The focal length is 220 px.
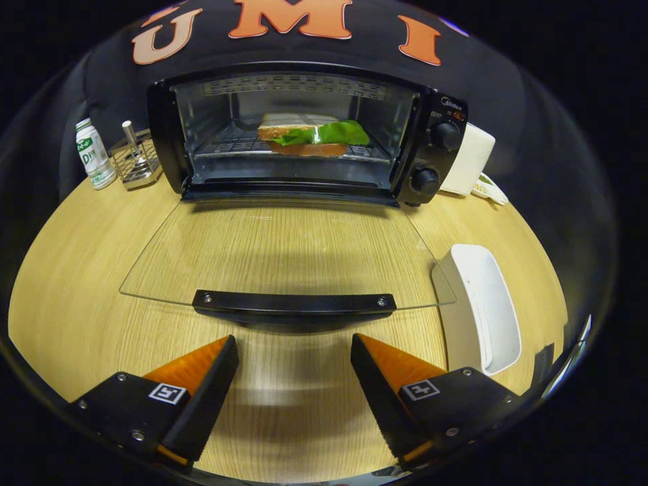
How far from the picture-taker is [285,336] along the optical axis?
0.152m

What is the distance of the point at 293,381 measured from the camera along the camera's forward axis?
12.8 centimetres

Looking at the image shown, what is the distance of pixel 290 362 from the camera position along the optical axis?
0.453ft

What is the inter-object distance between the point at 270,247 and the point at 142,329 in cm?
15.1

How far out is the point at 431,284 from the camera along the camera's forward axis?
20.4 cm

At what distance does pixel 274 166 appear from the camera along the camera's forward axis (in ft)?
0.799

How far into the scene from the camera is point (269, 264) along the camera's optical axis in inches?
7.69

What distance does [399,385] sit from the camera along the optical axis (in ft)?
0.253

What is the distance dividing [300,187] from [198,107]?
169 mm

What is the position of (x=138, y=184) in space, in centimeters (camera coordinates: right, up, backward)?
(-28.4, 11.2, -24.5)

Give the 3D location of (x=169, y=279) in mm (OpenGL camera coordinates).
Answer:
(-141, -38, -165)

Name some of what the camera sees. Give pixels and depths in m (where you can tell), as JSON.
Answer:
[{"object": "toaster oven", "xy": [304, 131], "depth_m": 0.181}, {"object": "worktop", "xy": [74, 269]}, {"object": "bottle", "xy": [94, 153]}, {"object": "white tray", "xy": [484, 303]}, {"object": "door handle", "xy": [294, 303], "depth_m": 0.120}]

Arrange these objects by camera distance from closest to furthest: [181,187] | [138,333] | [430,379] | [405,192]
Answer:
[430,379] → [138,333] → [181,187] → [405,192]

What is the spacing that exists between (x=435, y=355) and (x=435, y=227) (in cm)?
19.0

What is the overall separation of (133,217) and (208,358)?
248 mm

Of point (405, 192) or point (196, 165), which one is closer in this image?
point (196, 165)

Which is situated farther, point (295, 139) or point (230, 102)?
point (230, 102)

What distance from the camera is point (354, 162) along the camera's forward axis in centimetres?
25.6
